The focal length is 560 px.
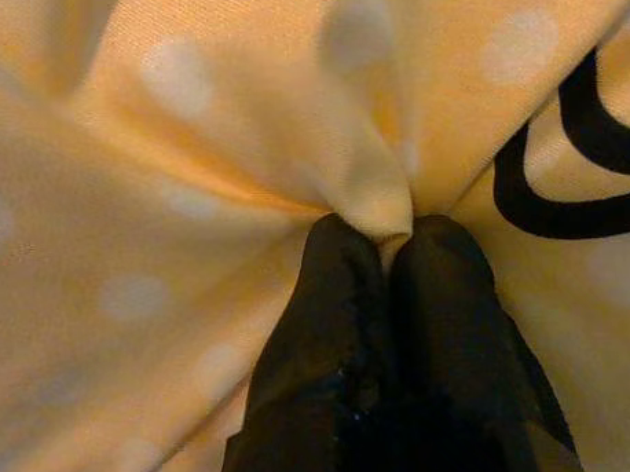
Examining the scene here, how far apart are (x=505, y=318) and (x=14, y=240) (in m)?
0.07

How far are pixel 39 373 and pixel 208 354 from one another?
0.03 metres

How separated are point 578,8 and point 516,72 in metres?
0.01

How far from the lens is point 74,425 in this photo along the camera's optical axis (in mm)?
114

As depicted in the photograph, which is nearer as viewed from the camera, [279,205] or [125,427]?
[279,205]

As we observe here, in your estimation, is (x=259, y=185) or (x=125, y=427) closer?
(x=259, y=185)

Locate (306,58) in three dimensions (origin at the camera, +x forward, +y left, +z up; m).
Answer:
(0.071, 0.001, 0.023)

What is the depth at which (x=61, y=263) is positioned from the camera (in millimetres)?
91

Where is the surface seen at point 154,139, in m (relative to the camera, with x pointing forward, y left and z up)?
(0.081, 0.023, 0.014)

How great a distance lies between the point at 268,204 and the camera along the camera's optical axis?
0.293 ft

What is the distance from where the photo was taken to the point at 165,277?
96 millimetres

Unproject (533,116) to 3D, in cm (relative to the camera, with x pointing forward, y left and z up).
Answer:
(8.1, -3.3, 1.8)

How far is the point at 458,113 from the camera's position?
0.08 metres

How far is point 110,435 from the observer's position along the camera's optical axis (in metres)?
0.11

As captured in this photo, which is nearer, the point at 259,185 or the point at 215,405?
the point at 259,185

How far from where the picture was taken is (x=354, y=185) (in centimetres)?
8.3

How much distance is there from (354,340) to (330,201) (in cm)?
2.7

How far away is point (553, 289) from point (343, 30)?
53 mm

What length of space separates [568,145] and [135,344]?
0.08m

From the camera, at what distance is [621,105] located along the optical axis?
74 mm

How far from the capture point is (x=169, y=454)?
11.6 centimetres
